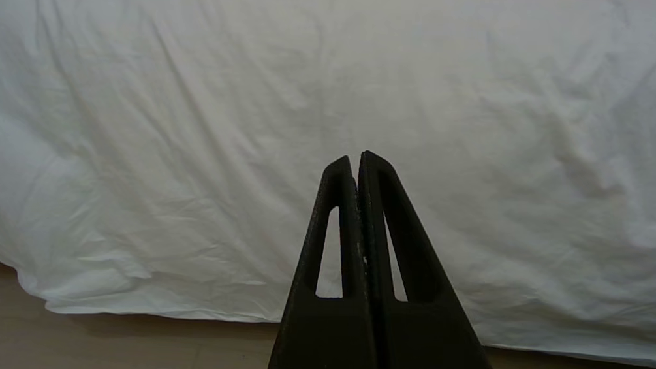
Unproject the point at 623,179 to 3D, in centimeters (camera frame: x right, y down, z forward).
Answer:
(31.0, -0.5, 44.7)

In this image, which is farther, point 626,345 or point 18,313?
point 18,313

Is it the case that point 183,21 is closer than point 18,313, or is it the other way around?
point 183,21

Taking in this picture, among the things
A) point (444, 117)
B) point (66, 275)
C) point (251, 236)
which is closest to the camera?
point (444, 117)

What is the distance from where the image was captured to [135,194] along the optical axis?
509 mm

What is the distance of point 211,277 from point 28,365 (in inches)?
18.46

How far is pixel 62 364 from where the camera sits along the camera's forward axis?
0.724 m

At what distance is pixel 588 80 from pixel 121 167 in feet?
1.721

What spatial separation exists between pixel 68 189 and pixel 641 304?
2.333 feet

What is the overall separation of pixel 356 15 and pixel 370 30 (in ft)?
0.082

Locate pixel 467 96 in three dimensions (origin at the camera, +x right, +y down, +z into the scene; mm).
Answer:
(143, -91, 440)

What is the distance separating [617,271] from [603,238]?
0.148 feet

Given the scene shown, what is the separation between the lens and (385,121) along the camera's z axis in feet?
1.508

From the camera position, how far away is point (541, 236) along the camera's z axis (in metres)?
0.483

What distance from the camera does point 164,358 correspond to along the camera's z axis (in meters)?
0.730

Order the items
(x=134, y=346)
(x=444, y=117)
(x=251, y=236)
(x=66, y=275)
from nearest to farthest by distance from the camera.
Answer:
(x=444, y=117) < (x=251, y=236) < (x=66, y=275) < (x=134, y=346)

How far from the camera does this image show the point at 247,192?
1.594 ft

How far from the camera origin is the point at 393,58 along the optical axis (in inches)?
17.94

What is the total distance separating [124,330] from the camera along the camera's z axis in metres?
0.767

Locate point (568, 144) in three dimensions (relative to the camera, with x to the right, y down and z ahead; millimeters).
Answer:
(251, -42, 445)

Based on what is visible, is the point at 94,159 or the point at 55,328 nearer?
the point at 94,159

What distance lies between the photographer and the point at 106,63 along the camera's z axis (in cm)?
47.5

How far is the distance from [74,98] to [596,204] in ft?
1.990
